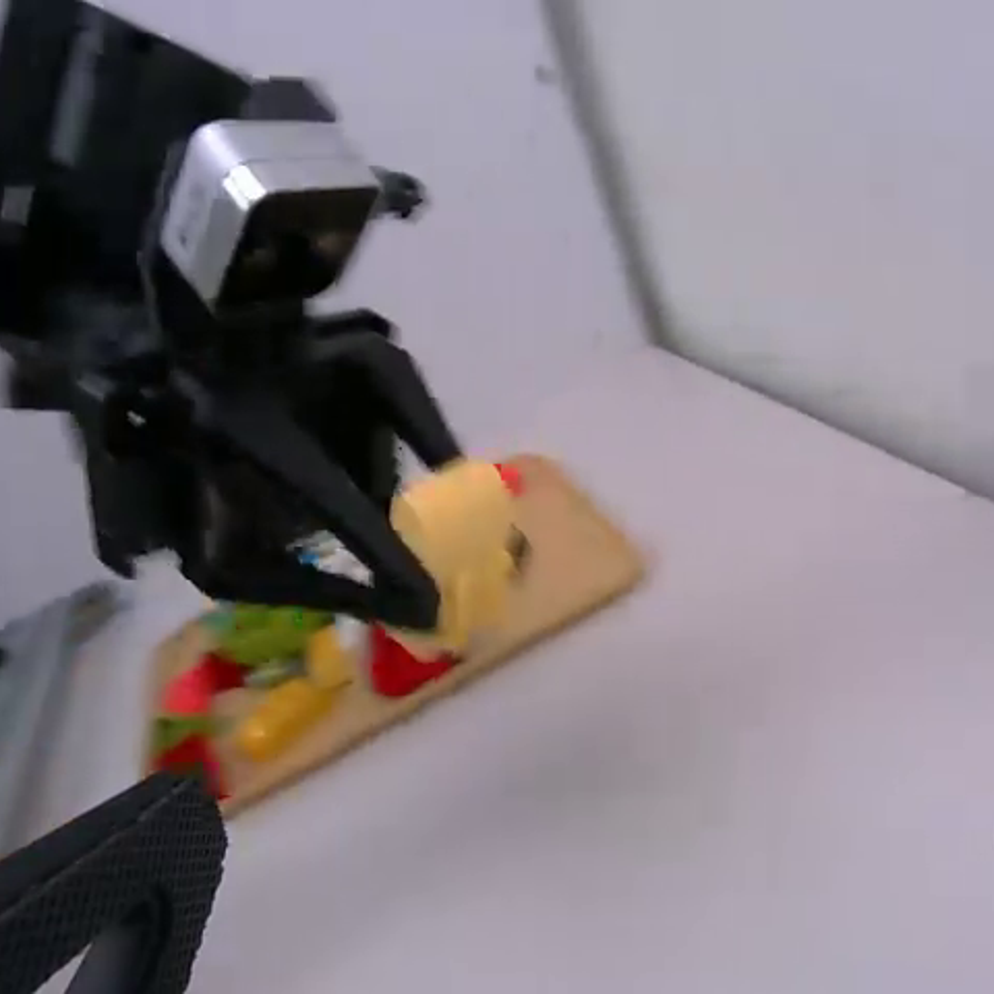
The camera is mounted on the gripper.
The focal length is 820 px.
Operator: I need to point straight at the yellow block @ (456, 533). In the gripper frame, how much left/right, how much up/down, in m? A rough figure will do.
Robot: left 0.04 / down 0.03
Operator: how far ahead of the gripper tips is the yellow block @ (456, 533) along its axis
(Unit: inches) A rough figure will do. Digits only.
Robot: 5
